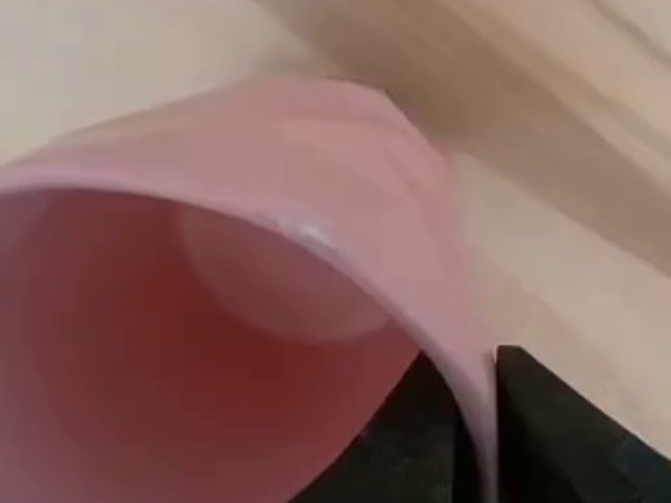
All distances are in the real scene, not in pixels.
Can you estimate how far the spot at (x=503, y=293) is from the spot at (x=398, y=62)?
About 3.0 inches.
Give me the direct distance from the spot at (x=404, y=108) to the spot at (x=379, y=78).
About 0.4 inches.
the spot at (x=404, y=108) further than 10 inches from cam
No.
Tell me: the spot at (x=221, y=466) or the spot at (x=503, y=293), which is nearer the camera?
The spot at (x=221, y=466).
What's the range from the camera to the spot at (x=348, y=304)?
About 7.1 inches.
In terms of depth, which comes first from the camera: the spot at (x=19, y=299) or the spot at (x=398, y=62)?
The spot at (x=19, y=299).
